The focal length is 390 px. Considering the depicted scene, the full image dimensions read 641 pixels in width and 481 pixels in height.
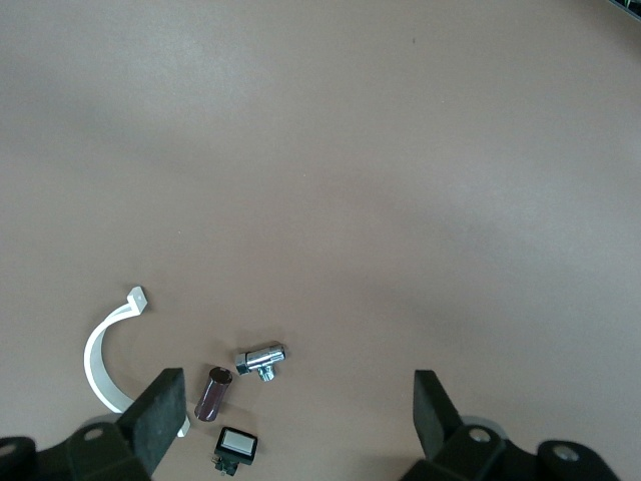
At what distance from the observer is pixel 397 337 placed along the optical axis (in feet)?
1.56

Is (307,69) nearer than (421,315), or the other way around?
(307,69)

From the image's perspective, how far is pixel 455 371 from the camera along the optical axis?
49.0 cm

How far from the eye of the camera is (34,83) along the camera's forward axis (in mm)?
389

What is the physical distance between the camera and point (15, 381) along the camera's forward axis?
485 mm

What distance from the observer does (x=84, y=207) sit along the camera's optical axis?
1.395 ft

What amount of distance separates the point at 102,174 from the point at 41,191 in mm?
72

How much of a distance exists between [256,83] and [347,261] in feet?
0.70

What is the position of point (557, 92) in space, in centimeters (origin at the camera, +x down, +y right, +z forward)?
(-15.8, 24.2, 39.9)

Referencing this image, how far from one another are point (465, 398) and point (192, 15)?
540 millimetres

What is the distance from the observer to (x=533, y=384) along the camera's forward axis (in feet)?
1.63

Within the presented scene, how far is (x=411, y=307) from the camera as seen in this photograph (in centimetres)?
46.4

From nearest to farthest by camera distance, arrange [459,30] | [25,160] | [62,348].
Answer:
1. [459,30]
2. [25,160]
3. [62,348]

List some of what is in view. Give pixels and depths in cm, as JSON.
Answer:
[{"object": "white clip", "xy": [94, 363], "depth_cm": 46.5}, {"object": "chrome fitting", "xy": [261, 359], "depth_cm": 46.1}, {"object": "brown cylinder", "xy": [212, 394], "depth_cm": 46.4}, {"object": "small black switch", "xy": [235, 445], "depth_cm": 49.1}]

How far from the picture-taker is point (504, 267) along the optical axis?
0.45 metres

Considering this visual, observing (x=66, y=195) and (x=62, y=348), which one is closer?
(x=66, y=195)

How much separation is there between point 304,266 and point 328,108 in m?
0.17

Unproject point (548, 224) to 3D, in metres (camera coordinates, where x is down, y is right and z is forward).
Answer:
(-0.023, 0.255, 0.438)
